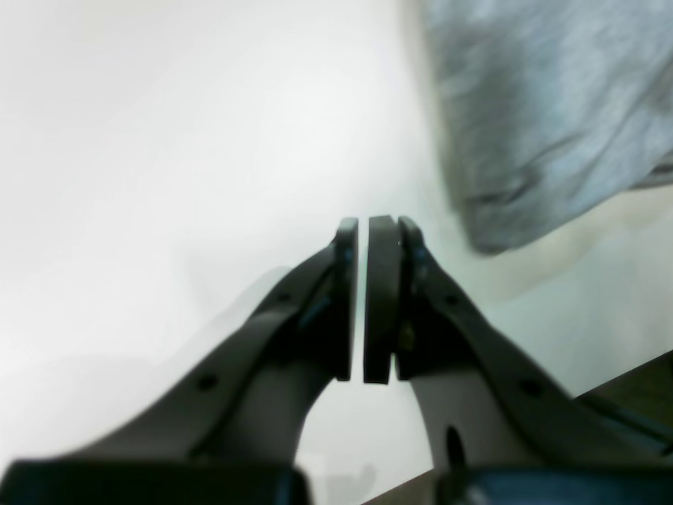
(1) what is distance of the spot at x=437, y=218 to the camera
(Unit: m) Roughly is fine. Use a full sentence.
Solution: The depth of the spot at x=437, y=218 is 0.17 m.
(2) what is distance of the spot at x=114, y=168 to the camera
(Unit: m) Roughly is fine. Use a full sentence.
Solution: The depth of the spot at x=114, y=168 is 0.14 m.
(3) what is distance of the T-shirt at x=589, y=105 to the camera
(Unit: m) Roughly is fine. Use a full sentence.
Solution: The depth of the T-shirt at x=589, y=105 is 0.17 m.
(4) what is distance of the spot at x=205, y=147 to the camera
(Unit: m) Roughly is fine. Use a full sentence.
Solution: The depth of the spot at x=205, y=147 is 0.15 m.
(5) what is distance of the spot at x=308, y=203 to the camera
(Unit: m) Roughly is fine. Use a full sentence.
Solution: The depth of the spot at x=308, y=203 is 0.16 m.
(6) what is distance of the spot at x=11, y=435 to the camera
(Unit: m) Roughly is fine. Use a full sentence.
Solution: The depth of the spot at x=11, y=435 is 0.15 m.
